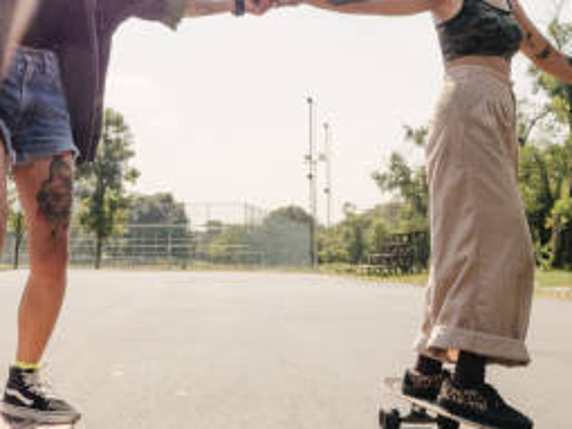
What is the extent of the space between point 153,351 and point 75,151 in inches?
114

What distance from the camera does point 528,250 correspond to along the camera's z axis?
311 cm

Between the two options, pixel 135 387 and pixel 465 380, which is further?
pixel 135 387

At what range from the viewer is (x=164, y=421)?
3213 mm

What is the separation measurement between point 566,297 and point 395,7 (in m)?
13.8

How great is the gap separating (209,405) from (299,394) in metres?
0.60

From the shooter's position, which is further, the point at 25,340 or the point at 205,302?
the point at 205,302

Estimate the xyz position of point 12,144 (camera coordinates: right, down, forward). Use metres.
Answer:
(-0.99, -0.25, 2.47)

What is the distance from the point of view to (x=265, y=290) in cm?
1552

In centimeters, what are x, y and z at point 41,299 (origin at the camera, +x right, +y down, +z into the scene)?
(-93, 32, 265)

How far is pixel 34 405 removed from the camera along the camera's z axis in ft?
8.48

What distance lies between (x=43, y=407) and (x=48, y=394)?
8cm

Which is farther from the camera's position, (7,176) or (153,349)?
(153,349)

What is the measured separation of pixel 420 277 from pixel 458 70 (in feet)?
85.8

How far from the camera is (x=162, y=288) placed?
15.3 metres

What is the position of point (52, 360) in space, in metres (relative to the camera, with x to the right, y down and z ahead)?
(-1.59, 0.99, 4.81)

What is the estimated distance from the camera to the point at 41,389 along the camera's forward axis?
266cm

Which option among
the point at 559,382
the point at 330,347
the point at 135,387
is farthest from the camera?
the point at 330,347

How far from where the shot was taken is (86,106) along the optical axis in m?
2.81

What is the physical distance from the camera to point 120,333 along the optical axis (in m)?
6.49

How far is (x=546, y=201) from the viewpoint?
3881cm

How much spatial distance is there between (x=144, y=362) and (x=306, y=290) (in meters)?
11.4

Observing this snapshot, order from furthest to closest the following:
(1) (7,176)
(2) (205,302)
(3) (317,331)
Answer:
(2) (205,302) > (3) (317,331) > (1) (7,176)
